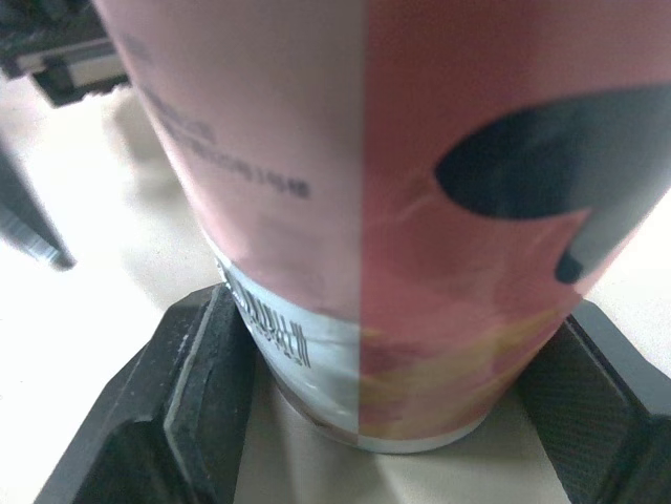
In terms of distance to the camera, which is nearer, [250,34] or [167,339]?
[250,34]

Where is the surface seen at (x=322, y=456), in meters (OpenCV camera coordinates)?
(-0.003, 0.040, 0.082)

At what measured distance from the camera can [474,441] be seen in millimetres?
82

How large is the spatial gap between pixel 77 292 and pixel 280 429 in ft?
0.23

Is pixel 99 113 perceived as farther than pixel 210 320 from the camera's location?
Yes

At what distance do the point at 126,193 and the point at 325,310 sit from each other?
11.5 centimetres

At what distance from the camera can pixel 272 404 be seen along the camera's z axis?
0.09m

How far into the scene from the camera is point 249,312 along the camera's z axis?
0.197 feet

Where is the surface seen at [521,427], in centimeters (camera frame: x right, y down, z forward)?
(3.8, 3.5, 8.3)

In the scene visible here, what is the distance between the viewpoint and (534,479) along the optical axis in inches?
3.03

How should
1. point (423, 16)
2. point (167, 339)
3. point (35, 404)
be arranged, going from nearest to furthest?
point (423, 16), point (167, 339), point (35, 404)

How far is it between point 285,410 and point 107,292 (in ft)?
0.20

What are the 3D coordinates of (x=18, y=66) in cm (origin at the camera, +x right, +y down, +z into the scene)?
(-7.9, -4.6, 10.2)

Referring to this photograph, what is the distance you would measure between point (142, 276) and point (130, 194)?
39mm

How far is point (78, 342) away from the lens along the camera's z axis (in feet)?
0.33

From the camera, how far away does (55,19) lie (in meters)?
0.10

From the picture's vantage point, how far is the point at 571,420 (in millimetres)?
67

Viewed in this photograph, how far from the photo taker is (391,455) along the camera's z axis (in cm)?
8.1

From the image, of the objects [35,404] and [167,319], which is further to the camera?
[35,404]

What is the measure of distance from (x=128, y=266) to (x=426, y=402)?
92 millimetres

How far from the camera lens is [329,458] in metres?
0.08

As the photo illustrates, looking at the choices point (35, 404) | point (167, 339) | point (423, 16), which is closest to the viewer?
point (423, 16)

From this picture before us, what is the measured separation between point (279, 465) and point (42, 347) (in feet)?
0.22
